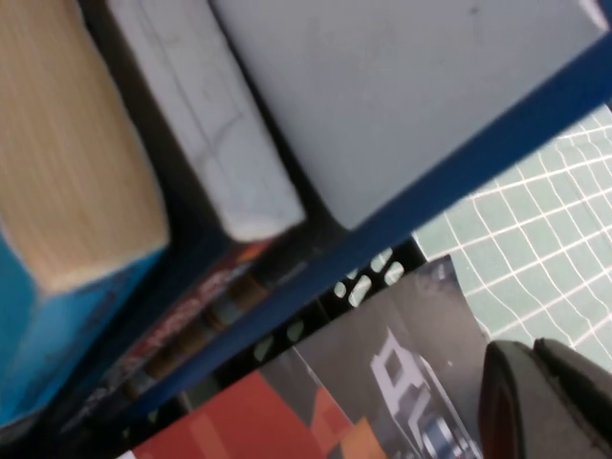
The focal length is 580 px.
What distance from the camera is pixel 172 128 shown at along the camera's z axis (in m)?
0.085

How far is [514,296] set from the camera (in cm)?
54.2

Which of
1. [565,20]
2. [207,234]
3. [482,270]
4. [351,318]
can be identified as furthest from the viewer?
[482,270]

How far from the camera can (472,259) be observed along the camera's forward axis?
0.538 meters

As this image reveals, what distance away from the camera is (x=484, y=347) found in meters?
0.289

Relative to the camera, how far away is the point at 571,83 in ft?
0.223

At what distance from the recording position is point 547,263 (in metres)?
0.598

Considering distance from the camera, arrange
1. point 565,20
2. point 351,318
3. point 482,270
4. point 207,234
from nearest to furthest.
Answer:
point 565,20, point 207,234, point 351,318, point 482,270

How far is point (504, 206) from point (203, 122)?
56.8cm

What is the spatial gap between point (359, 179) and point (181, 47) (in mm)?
35

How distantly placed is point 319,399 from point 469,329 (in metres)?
0.091

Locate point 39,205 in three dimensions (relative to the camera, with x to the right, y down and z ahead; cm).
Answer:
(-3.6, -0.4, 7.9)

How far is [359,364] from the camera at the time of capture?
0.253 m

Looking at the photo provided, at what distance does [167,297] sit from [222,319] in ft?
0.102

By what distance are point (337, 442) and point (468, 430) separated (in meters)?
0.071

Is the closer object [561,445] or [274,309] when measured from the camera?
[561,445]

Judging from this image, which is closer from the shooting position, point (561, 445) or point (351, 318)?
point (561, 445)

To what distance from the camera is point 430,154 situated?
0.261 ft

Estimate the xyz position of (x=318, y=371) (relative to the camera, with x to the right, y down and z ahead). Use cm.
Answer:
(0.5, 5.7, 24.4)

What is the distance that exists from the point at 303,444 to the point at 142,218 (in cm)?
16.9

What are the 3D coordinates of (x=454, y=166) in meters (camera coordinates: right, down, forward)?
(0.020, -0.009, 0.081)

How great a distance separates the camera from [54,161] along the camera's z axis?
8.2 cm

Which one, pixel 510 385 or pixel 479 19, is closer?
pixel 479 19
